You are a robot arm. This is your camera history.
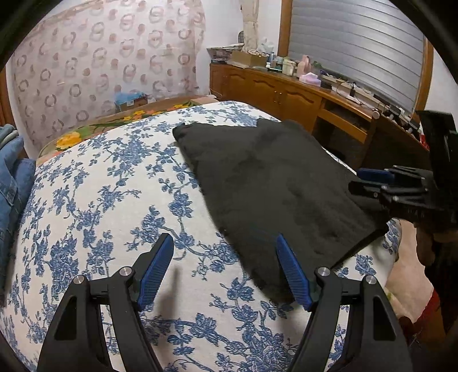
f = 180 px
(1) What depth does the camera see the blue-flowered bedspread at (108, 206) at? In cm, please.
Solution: 16.5 centimetres
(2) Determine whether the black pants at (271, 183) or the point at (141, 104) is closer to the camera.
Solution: the black pants at (271, 183)
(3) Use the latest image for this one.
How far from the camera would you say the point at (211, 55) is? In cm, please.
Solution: 169.1 centimetres
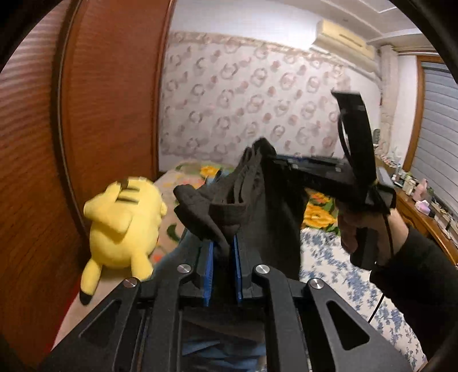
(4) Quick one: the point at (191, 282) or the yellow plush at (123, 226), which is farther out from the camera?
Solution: the yellow plush at (123, 226)
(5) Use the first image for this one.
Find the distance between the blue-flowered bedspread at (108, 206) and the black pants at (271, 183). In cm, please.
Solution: 18.1 centimetres
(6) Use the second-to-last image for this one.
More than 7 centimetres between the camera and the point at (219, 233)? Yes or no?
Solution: yes
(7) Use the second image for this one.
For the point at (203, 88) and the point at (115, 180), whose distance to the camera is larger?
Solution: the point at (203, 88)
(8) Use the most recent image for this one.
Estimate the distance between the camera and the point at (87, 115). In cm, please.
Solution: 43.3 centimetres
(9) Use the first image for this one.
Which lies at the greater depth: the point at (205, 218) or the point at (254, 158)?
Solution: the point at (254, 158)
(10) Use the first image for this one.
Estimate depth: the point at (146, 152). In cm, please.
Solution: 23.6 centimetres
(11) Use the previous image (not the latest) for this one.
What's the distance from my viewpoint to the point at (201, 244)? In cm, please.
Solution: 14.6 centimetres
